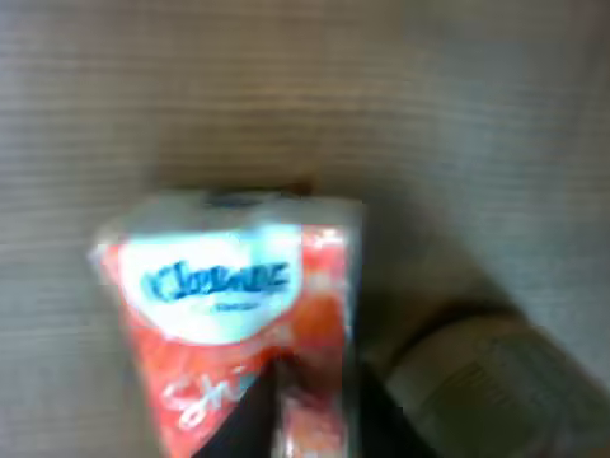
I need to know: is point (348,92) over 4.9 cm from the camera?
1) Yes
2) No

1

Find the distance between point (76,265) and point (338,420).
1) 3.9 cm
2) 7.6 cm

2

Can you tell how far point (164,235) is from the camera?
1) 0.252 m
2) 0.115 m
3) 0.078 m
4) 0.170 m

3

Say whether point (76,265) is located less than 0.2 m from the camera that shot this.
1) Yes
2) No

1

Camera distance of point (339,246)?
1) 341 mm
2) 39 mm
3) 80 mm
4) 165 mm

3

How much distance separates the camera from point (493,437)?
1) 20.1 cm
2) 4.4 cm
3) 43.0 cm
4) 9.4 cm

4

